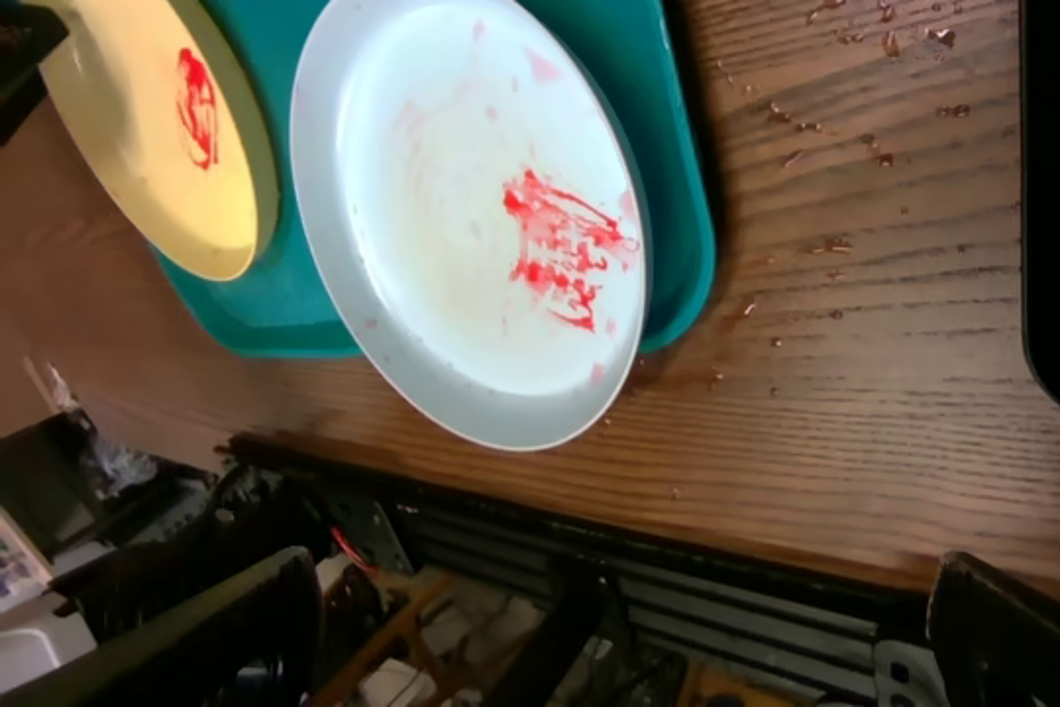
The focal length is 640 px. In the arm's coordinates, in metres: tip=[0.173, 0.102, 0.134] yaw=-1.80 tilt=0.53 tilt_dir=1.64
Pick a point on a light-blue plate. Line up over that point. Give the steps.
Light-blue plate: pixel (472, 215)
Where the gripper would land: (850, 244)
Error right in the picture ~ -0.152 m
Error up in the picture ~ -0.017 m (measured in the arm's xy plane; from this camera angle, the point appears above the landing spot)
Picture right, in the arm's axes = (cos(yaw), sin(yaw)) = (cos(-1.80), sin(-1.80)) = (-0.227, -0.974)
Picture up, in the arm's axes = (-sin(yaw), cos(yaw)) = (0.974, -0.227)
Move = error right * picture right + error up * picture up = -0.152 * (-0.227, -0.974) + (-0.017) * (0.974, -0.227) = (0.018, 0.152) m
Target = tip + move = (0.173, 0.102) + (0.018, 0.152) = (0.191, 0.254) m
Distance to move = sqrt(0.018**2 + 0.152**2) = 0.153 m
Lined up to begin with (within 0.02 m)? 0.153 >= 0.02, so no
